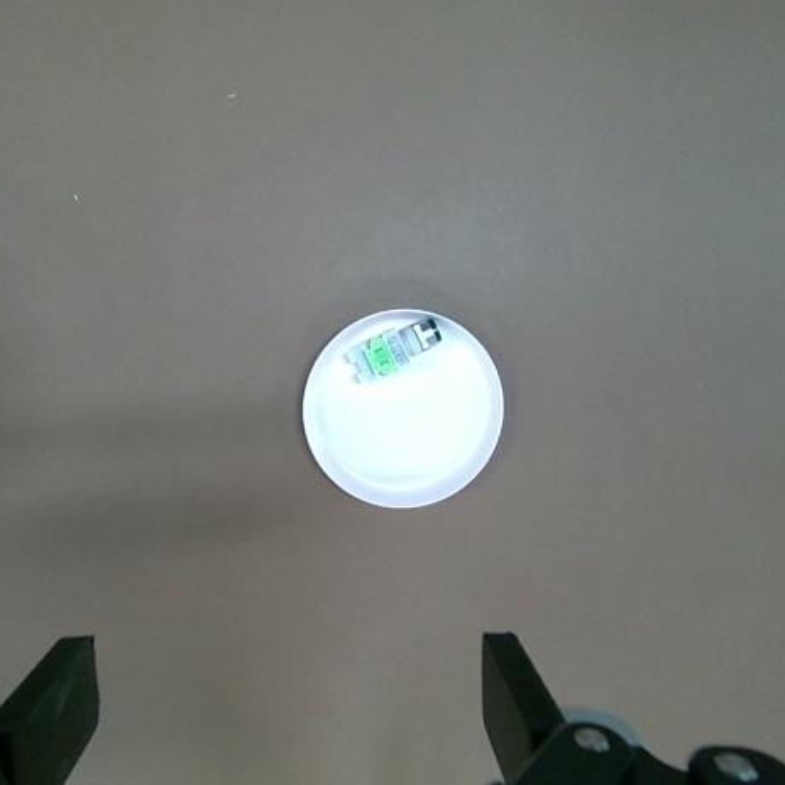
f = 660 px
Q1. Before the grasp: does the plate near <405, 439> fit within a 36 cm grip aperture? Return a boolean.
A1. True

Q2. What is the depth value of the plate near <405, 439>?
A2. 61.8 cm.

